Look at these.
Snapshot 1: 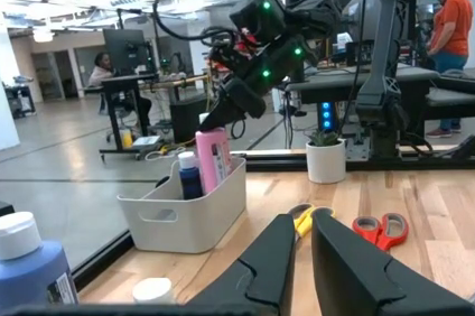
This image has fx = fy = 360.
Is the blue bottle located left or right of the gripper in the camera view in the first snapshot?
left
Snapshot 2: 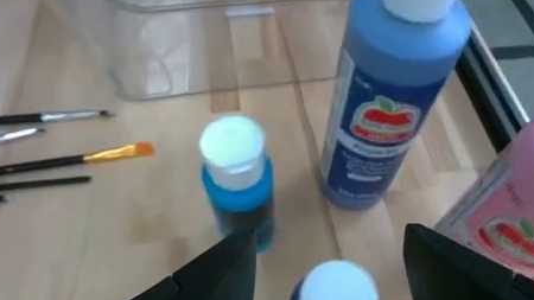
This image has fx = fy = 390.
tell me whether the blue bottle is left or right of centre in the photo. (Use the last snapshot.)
right
